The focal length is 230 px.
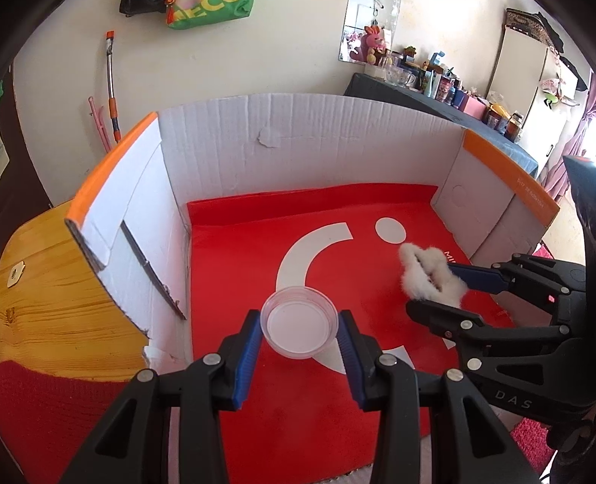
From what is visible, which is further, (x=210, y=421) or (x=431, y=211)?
(x=431, y=211)

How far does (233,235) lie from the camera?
18.5cm

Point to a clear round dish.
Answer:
(300, 322)

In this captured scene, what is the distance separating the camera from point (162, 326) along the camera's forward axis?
0.104 meters

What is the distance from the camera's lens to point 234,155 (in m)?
0.157

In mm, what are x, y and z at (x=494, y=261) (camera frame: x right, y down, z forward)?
(192, 15, 165)

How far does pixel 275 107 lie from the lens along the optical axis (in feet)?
0.464

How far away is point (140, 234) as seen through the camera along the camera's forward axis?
92 millimetres

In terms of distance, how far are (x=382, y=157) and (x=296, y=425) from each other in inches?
8.37

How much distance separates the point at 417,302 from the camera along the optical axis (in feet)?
0.415

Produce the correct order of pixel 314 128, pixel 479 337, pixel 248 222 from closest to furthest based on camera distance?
pixel 479 337, pixel 314 128, pixel 248 222

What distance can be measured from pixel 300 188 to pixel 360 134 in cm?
6.8

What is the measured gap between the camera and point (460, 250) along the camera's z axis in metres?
0.199

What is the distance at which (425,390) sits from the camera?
0.058m

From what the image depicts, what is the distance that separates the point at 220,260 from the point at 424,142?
0.210 metres

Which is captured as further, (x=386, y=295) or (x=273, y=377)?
(x=386, y=295)

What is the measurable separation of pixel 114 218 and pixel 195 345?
3.70 inches

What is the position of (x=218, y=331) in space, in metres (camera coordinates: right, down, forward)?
(-0.050, 0.056, 0.132)
